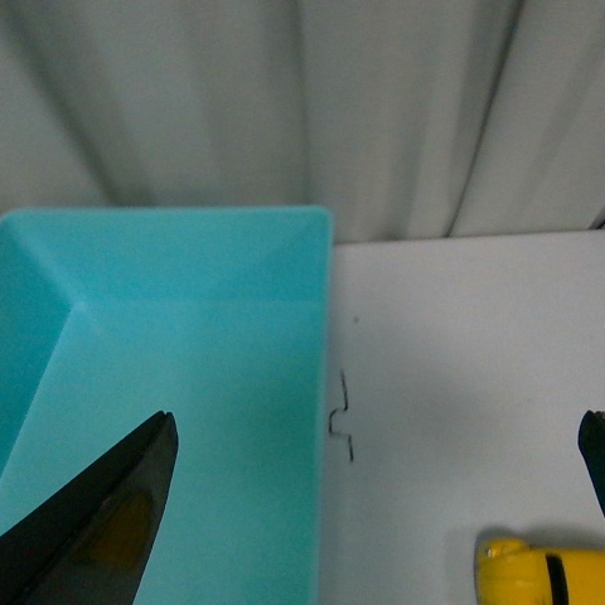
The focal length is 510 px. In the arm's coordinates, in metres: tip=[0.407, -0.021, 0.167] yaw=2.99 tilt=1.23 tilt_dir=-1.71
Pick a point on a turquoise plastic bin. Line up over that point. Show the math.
Turquoise plastic bin: at (90, 320)
Going straight down, the gripper lands: below the image
Gap right in the image ≈ -0.217 m
Gap up in the image ≈ 0.221 m
Image right, in the arm's axes = (cos(yaw), sin(yaw)) = (cos(2.99), sin(2.99)) = (-0.989, 0.151)
Image up, in the arm's axes = (-sin(yaw), cos(yaw)) = (-0.151, -0.989)
Move = gap right · image right + gap up · image up = -0.217 · (-0.989, 0.151) + 0.221 · (-0.151, -0.989) = (0.181, -0.251) m
New position = tip + move = (0.407, -0.021) + (0.181, -0.251) = (0.588, -0.272) m
Distance to move = √(0.181² + (-0.251)²) = 0.309 m
Lined up before moving (within 0.02 m)? 0.309 ≥ 0.02, so no
